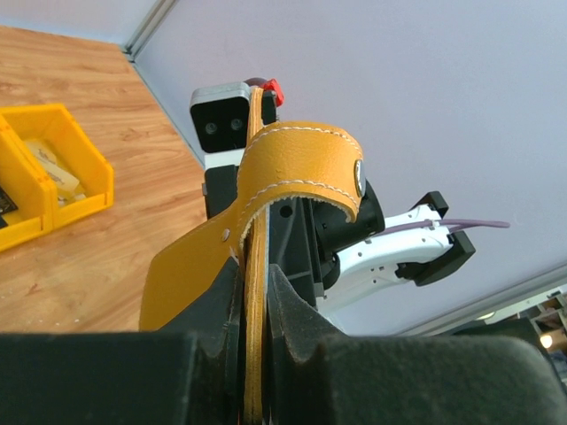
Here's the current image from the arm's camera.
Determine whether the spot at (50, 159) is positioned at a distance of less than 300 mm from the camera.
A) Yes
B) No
B)

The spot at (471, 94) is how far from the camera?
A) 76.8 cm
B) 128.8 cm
A)

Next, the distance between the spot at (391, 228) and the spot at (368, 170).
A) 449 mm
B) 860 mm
A)

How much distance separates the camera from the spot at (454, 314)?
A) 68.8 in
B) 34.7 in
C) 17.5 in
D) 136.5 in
B)

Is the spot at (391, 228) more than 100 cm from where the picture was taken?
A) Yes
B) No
B)

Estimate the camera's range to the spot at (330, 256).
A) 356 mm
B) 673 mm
A)

